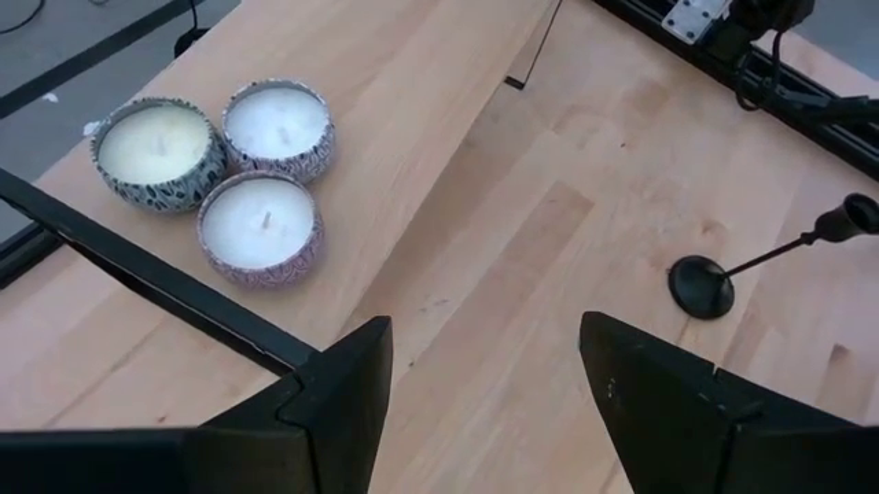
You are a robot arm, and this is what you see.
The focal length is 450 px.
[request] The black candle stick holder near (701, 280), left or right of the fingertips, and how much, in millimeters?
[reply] Right: 250 mm.
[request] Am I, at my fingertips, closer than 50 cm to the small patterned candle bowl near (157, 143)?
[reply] Yes.
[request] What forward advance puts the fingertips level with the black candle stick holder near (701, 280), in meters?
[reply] 0.315 m.
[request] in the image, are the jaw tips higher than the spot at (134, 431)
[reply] Yes.
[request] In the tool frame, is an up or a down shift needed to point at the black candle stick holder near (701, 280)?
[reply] Down.
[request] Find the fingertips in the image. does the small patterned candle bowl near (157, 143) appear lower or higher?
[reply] Higher.
